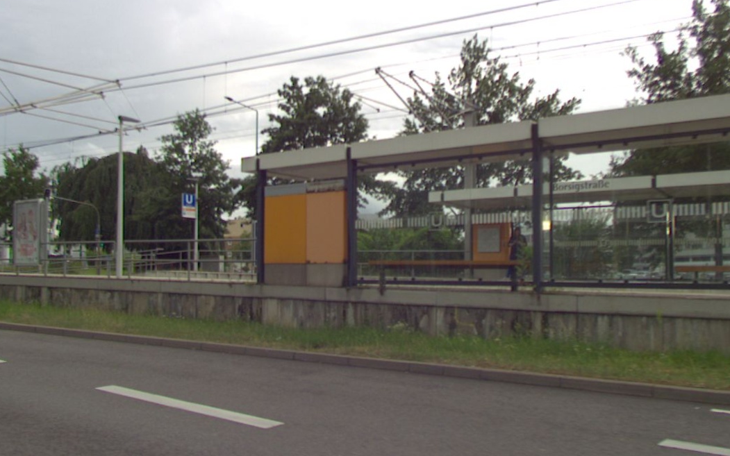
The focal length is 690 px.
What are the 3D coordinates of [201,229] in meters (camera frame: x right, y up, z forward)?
(-12.84, -0.12, 54.00)

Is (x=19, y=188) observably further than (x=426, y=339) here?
Yes

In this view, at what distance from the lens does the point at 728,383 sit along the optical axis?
758 cm

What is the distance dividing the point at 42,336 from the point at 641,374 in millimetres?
11135

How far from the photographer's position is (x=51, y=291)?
721 inches

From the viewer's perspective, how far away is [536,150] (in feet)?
36.5

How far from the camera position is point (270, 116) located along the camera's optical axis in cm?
4349

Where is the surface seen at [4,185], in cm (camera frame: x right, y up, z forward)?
(-3074, 351, 5799)

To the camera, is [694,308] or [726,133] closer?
[694,308]

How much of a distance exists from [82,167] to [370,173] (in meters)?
49.0

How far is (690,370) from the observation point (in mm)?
8407

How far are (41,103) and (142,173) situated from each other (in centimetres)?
3601

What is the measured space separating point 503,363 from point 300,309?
5.50 meters

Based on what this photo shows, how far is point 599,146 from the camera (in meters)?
10.6

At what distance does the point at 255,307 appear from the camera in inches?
558

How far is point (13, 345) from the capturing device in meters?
12.1

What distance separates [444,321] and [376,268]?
5.79ft

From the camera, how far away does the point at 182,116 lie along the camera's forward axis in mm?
48135

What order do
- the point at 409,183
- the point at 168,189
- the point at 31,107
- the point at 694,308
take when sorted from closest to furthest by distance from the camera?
the point at 694,308
the point at 31,107
the point at 409,183
the point at 168,189

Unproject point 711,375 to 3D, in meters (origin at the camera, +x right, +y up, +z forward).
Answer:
(4.04, -1.68, 8.22)

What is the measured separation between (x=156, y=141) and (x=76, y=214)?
893 centimetres

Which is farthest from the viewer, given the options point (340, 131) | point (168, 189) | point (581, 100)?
point (168, 189)

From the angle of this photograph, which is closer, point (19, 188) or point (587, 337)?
point (587, 337)
